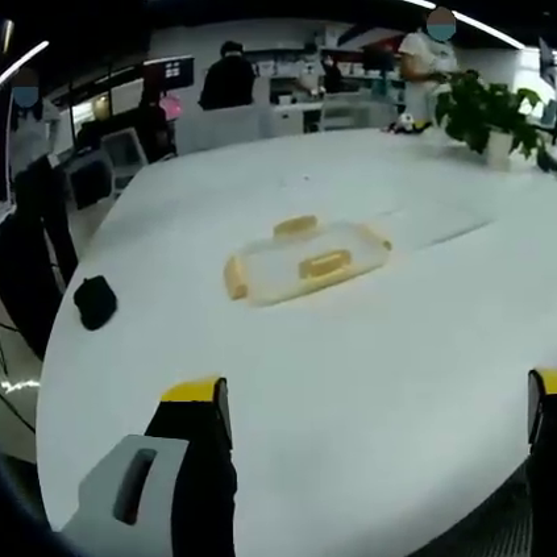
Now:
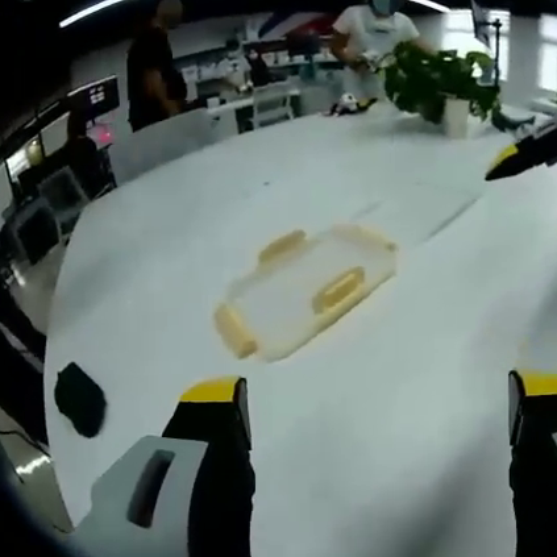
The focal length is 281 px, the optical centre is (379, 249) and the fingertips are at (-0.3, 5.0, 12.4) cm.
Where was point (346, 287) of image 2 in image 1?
[331, 264]
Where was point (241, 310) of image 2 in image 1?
[245, 264]
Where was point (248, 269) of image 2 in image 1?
[264, 236]
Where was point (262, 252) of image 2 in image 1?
[277, 225]
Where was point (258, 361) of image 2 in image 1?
[246, 304]
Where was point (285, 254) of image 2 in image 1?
[297, 233]
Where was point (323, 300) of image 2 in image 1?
[308, 268]
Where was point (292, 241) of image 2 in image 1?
[305, 223]
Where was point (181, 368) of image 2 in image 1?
[185, 299]
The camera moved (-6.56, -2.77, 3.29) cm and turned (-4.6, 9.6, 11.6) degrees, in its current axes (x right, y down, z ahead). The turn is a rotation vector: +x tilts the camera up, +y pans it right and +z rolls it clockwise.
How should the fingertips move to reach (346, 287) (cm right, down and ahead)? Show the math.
In image 1: (331, 264)
Lens distortion: small
With the camera's turn undone = (331, 264) rotated by (4.6, -9.6, -11.6) degrees = (283, 256)
Shift in x = 283 − 346 = -63 px
Pixels from centre = 283 − 379 = -96 px
Depth = (focal length × move right − pixels from centre × move ahead) ÷ shift = (281 × (-6.56) − (-96) × 3.29) ÷ (-63) = (-1843.36 − (-315.84)) ÷ (-63) = -1527.52 ÷ (-63) = 24.2 cm
Right of the camera = (x − centre x) × depth ÷ focal length = (346 − 379) × 24.2 ÷ 281 = -2.8 cm
Down from the camera = (y − centre y) × depth ÷ focal length = (287 − 249) × 24.2 ÷ 281 = 3.3 cm
Offset = (right, down, depth) − fingertips = (-2.8, 3.3, 24.2) − (-0.3, 5.0, 12.4) = (-2.5, -1.7, 11.8) cm
Would the fingertips close on that exact spot? no
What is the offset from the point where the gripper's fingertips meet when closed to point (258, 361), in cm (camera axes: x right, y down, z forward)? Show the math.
In image 1: (246, 304)
Lens distortion: noticeable, but triangulation still works here
With the camera's turn undone = (246, 304) rotated by (4.6, -9.6, -11.6) degrees = (199, 318)
Shift in x = 199 − 258 = -59 px
Pixels from centre = 199 − 379 = -180 px
Depth = (focal length × move right − pixels from centre × move ahead) ÷ shift = (281 × (-6.56) − (-180) × 3.29) ÷ (-59) = (-1843.36 − (-592.2)) ÷ (-59) = -1251.16 ÷ (-59) = 21.2 cm
Right of the camera ≈ -10.4 cm
Down from the camera ≈ 9.7 cm
Offset = (right, down, depth) − fingertips = (-10.4, 9.7, 21.2) − (-0.3, 5.0, 12.4) = (-10.1, 4.7, 8.8) cm
Would the fingertips close on that exact spot? no
